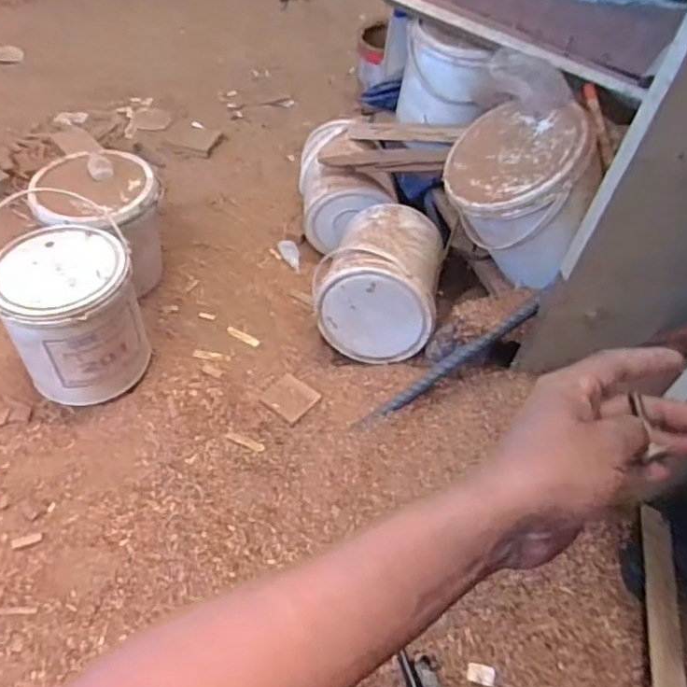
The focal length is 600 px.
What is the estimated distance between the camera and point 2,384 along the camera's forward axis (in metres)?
0.920

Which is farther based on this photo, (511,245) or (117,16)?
(117,16)

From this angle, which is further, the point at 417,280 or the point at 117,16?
the point at 117,16

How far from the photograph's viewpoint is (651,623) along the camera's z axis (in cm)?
70.0

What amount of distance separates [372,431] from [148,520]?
319 millimetres

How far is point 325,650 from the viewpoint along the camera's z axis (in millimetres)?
272

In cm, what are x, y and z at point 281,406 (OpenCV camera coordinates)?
(-9.5, 9.5, 91.8)

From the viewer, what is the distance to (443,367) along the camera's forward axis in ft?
2.705

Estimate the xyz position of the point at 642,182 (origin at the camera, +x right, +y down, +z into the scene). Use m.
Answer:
(0.428, -0.231, 0.854)

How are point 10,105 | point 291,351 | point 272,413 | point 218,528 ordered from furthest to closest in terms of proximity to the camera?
point 10,105, point 291,351, point 272,413, point 218,528

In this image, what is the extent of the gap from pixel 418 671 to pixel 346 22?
1978 mm

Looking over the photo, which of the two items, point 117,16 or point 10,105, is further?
point 117,16

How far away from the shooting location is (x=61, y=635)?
0.694 metres

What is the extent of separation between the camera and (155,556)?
0.759m

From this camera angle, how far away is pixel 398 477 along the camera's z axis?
0.807 m

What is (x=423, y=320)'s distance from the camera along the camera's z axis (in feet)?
2.878

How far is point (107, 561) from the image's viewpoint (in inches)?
29.70

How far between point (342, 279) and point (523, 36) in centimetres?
48.1

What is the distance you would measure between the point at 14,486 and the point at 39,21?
1790 mm

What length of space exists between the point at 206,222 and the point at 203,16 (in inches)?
48.91

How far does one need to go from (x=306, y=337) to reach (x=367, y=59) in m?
0.795

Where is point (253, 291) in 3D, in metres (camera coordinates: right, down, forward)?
(-0.166, -0.096, 1.098)

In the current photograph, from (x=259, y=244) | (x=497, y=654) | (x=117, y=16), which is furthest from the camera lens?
(x=117, y=16)
